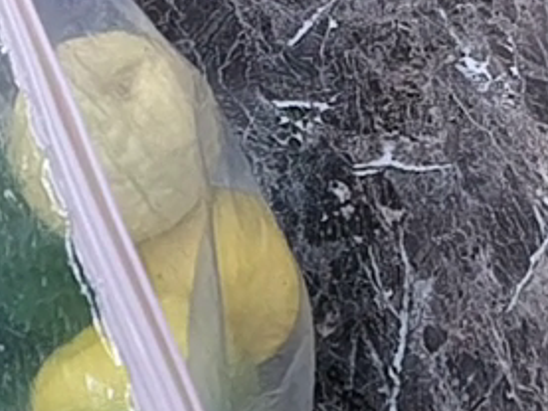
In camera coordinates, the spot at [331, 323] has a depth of 0.399 metres.
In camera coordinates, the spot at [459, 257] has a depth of 0.428 metres.
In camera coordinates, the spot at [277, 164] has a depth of 0.443 metres.
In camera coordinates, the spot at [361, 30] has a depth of 0.503 metres.
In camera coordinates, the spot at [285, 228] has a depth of 0.424 metres.
